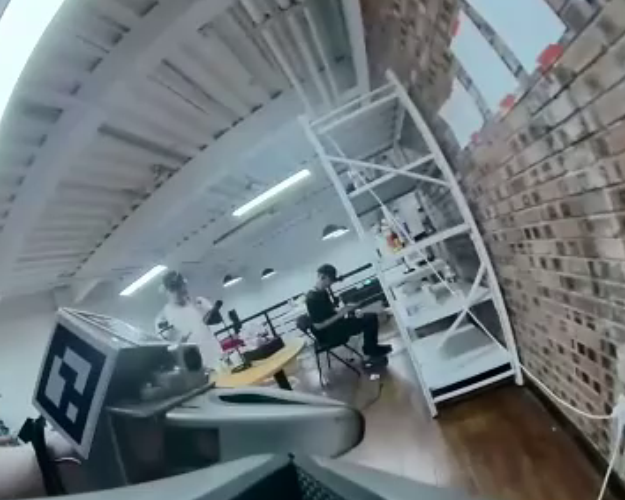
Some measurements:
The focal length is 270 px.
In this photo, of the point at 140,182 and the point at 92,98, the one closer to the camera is the point at 92,98.
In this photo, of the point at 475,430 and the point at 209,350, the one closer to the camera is the point at 475,430.
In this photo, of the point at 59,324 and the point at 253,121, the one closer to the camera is the point at 59,324.
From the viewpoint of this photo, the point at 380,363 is 8.0 ft away.
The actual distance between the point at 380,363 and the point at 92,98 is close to 10.7 ft.
